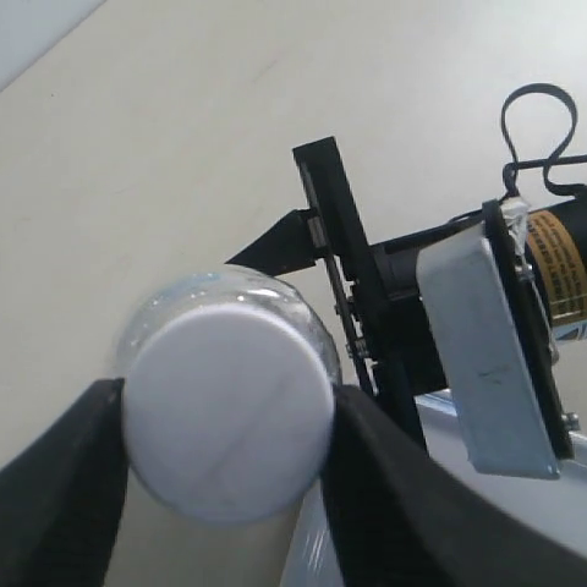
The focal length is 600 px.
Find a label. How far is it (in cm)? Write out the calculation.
Position in the image: (560, 263)
Opposite edges: (544, 211), (580, 339)
Size in the image = sqrt((580 - 544)^2 + (339 - 211)^2) = 133 px
True size ≈ 5.1 cm
Distance = focal length * true size / size in the image = 600 * 5.1 / 133 = 23.0 cm
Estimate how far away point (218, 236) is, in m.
0.38
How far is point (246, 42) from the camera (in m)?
0.46
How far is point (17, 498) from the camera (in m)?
0.08
